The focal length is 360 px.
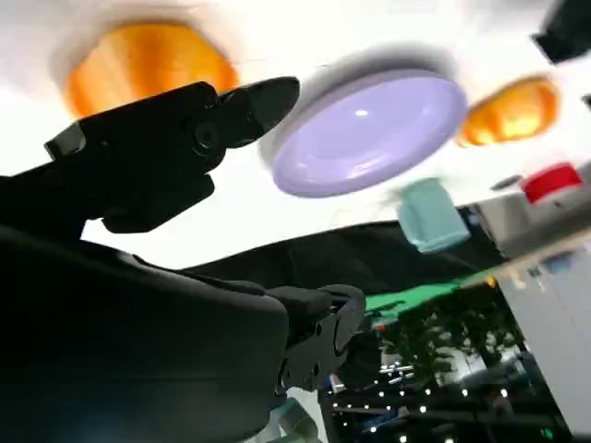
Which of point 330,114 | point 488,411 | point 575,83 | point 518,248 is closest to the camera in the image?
point 330,114

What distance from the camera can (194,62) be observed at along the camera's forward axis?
0.216 meters

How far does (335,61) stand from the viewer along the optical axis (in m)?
0.265

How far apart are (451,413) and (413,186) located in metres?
4.864

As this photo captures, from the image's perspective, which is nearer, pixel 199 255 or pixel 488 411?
pixel 199 255

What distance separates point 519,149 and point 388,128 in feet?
0.964

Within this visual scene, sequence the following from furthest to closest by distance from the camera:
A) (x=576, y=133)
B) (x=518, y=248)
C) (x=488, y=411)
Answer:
(x=488, y=411) → (x=518, y=248) → (x=576, y=133)

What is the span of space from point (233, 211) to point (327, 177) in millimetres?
130

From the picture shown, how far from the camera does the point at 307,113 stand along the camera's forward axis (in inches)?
11.23

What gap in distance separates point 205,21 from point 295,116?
11.9 cm

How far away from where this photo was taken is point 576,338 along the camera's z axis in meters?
2.032

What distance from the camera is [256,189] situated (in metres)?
0.420

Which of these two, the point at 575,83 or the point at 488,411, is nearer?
the point at 575,83

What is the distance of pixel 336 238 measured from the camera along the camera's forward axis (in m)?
1.059

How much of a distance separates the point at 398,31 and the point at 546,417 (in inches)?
192.80

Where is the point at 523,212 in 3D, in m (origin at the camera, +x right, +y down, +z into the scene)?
(1.242, -0.068, 1.962)

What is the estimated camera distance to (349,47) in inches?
10.07

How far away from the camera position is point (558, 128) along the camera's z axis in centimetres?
50.9

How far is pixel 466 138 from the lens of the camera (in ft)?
1.317

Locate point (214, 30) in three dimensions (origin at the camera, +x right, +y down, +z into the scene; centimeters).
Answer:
(-4.8, -11.6, 21.3)

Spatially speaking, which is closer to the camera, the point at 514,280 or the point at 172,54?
the point at 172,54

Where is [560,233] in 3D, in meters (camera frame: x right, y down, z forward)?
(1.355, 0.041, 1.831)

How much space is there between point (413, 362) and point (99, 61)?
4.365 metres
